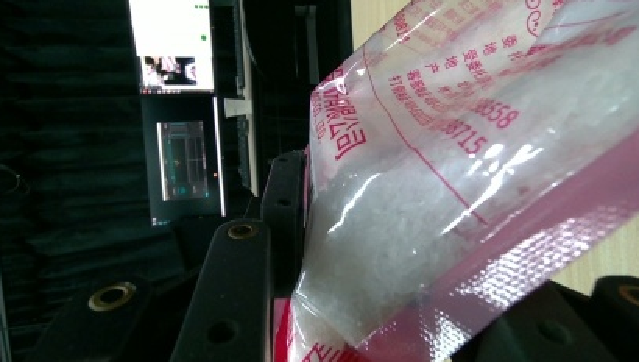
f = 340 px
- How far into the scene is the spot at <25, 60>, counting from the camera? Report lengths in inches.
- 68.9 inches.
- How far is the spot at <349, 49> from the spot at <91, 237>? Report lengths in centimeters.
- 172.7 centimeters.
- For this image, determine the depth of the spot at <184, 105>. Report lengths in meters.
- 1.598 meters.
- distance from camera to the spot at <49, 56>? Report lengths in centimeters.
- 176.5 centimeters.
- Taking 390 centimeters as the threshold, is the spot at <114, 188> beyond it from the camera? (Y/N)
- N.
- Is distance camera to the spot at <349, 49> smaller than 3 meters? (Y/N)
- Y.
